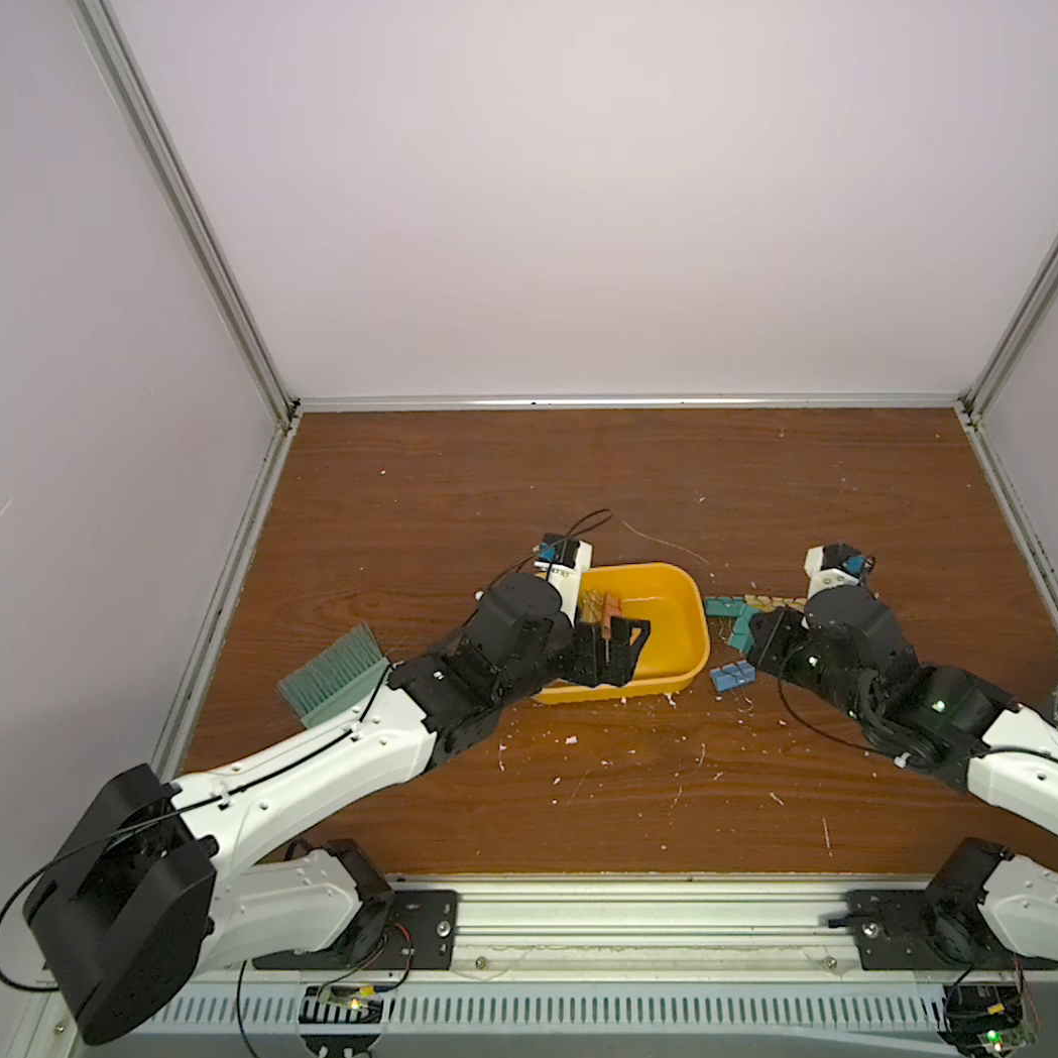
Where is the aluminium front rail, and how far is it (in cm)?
(651, 929), 75.9 cm
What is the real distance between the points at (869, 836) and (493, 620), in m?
0.506
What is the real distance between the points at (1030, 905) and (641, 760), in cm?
39.7
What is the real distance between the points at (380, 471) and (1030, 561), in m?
0.988
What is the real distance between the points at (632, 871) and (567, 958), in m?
0.104
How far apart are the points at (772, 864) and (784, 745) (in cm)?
13.1
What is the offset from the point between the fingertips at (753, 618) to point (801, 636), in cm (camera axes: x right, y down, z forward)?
2.2, -0.4, -10.5
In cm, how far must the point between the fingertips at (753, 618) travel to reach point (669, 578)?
15.3
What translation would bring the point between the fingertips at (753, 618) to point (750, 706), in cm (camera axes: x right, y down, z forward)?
1.7, 12.6, 9.0
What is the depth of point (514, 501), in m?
1.119
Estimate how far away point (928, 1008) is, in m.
0.706
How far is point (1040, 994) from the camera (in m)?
0.710
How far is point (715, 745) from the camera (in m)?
0.869
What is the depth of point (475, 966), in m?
0.731
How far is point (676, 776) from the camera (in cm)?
85.0
